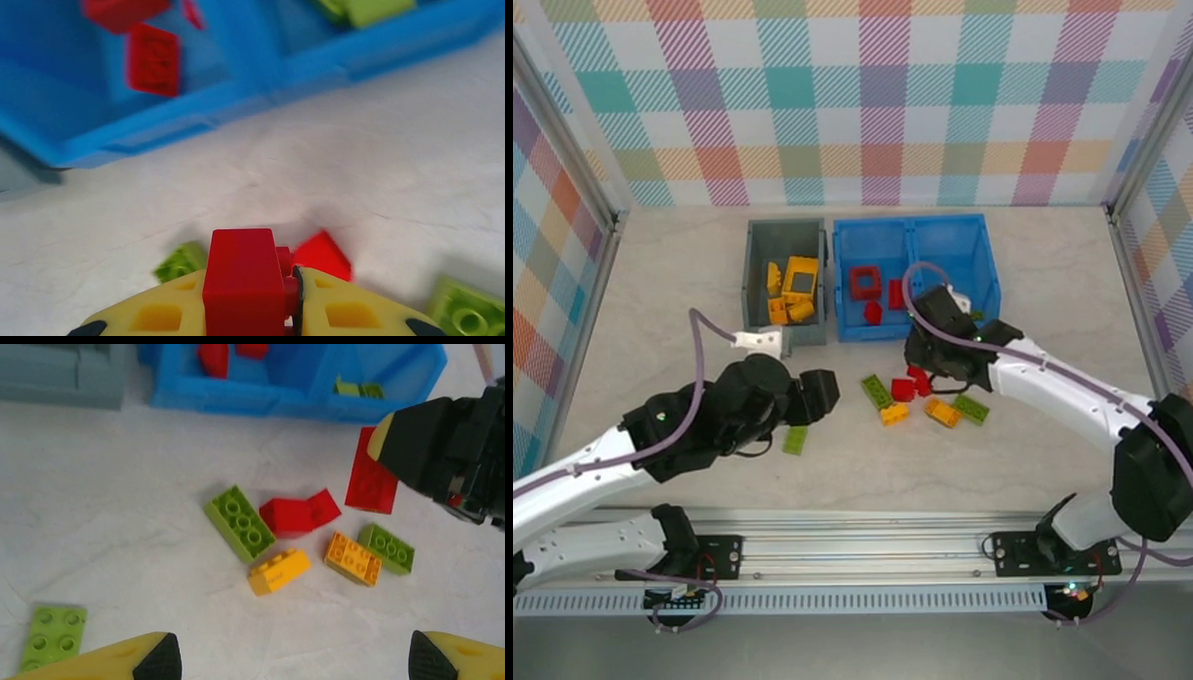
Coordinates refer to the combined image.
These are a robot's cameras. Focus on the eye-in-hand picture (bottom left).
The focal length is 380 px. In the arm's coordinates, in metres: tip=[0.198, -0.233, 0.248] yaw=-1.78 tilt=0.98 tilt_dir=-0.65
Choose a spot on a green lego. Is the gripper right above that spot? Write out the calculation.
Green lego: at (239, 523)
Where the gripper would land: (124, 662)
Offset right in the image ≈ 0.076 m
Offset up in the image ≈ 0.116 m
Image right, in the arm's axes = (cos(yaw), sin(yaw)) = (cos(-1.78), sin(-1.78)) = (-0.208, -0.978)
Image up, in the arm's axes = (-sin(yaw), cos(yaw)) = (0.978, -0.208)
Move = offset right × image right + offset up × image up = 0.076 × (-0.208, -0.978) + 0.116 × (0.978, -0.208) = (0.098, -0.098) m
Goal = tip + move = (0.198, -0.233) + (0.098, -0.098) = (0.296, -0.331) m
Distance to move = √(0.098² + (-0.098)²) = 0.139 m
Lined up (within 0.02 m)? 0.139 ≥ 0.02, so no
